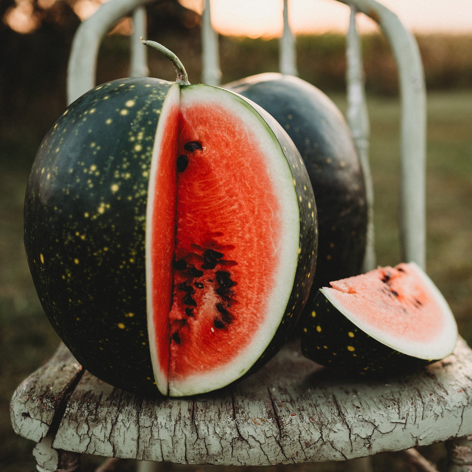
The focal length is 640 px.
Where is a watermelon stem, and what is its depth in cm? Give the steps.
Location: (172, 59)
Edge pixels: (142, 37), (189, 84)
Size in the image = √((189 - 142)² + (84 - 37)²) = 66 px
Physical size ≈ 5.6 cm
Distance from the camera = focal length × physical size / size in the image = 640 × 5.6 / 66 = 54.3 cm
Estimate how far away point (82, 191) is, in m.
0.487
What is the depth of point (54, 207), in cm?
49.5
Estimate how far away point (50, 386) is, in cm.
54.2
